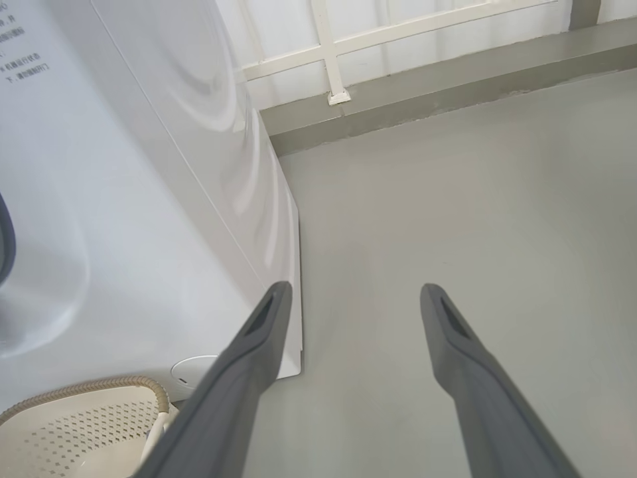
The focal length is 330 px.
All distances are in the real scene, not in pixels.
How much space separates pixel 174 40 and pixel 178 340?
1.042 ft

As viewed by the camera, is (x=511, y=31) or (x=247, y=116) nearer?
(x=247, y=116)

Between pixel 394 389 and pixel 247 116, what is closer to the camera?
pixel 394 389

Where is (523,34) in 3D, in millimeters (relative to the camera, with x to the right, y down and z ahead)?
(694, -693, 1039)

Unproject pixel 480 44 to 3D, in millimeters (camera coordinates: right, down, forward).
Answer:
(551, -661, 1062)

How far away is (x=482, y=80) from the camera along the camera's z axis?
0.907 meters

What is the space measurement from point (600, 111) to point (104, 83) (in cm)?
102.0

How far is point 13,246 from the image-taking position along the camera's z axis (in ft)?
1.023

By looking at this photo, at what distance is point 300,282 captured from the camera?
0.619 m

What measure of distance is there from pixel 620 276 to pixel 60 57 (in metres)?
0.671

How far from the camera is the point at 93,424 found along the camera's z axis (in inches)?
18.56

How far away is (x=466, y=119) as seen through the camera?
2.961 ft

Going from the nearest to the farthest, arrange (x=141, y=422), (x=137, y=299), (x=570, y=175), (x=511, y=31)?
(x=137, y=299) < (x=141, y=422) < (x=570, y=175) < (x=511, y=31)

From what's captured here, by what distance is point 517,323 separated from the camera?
45.1 centimetres

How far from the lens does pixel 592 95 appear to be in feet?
2.651

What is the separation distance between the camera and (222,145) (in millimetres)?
389

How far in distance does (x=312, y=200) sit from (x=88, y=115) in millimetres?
615

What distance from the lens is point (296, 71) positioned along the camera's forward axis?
3.400 feet

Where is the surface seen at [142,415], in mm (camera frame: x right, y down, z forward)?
(-238, 239, 461)

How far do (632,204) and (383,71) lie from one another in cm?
85.3

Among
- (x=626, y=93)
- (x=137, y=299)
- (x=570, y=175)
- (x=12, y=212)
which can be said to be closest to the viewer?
(x=12, y=212)

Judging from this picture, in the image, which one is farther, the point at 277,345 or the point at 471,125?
the point at 471,125

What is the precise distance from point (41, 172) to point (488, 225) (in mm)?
630
